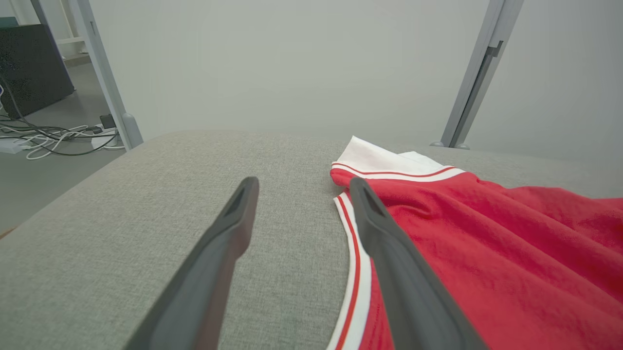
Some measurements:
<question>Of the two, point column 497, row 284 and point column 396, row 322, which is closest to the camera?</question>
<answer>Point column 396, row 322.</answer>
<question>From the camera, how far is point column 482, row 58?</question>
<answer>0.527 meters.</answer>
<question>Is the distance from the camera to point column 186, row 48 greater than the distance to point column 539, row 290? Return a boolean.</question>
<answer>True</answer>
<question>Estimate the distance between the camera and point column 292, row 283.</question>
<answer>0.170 meters.</answer>
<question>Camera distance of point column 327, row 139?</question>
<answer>0.373 meters.</answer>
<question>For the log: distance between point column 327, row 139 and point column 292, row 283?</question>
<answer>0.243 meters.</answer>
